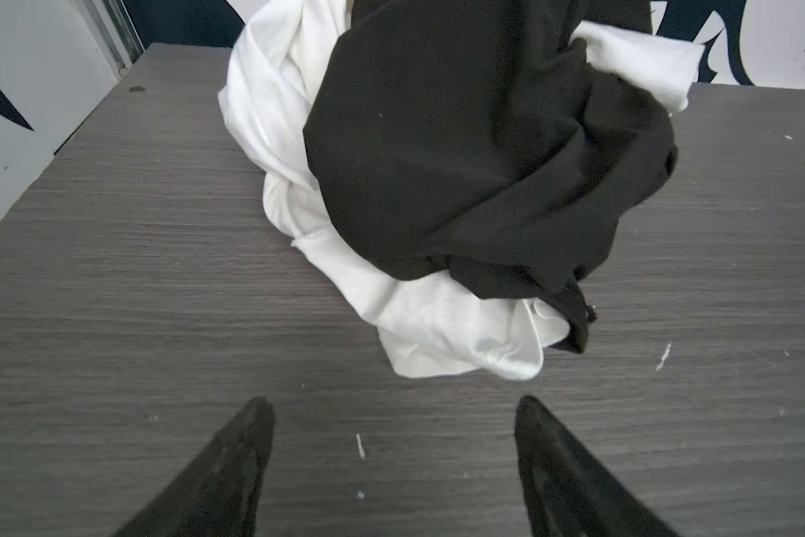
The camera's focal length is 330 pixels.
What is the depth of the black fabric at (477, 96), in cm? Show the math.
Real size ≈ 18.1 cm
Opposite edges: (339, 39), (668, 176)
Size in the image = sqrt((668 - 339)^2 + (176 - 39)^2) = 356 px
Depth = focal length * real size / size in the image = 330 * 18.1 / 356 = 16.8 cm
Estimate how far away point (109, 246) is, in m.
0.219
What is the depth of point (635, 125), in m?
0.168
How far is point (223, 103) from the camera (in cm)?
23.5
